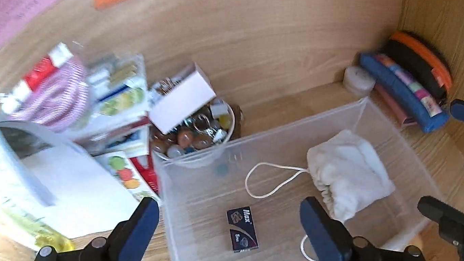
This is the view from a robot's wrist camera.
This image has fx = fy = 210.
1. quick one: in the image, would the small dark blue box @ [243, 229] go down or up to get to the white drawstring pouch @ [352, 173]?
up
2. The gripper's maximum opening is 1 cm. Is the small dark blue box @ [243, 229] too wide to go between the fingers?
yes
3. Horizontally in the image, is the white drawstring pouch @ [352, 173] on the left or the right of the small dark blue box @ [243, 229]?
right
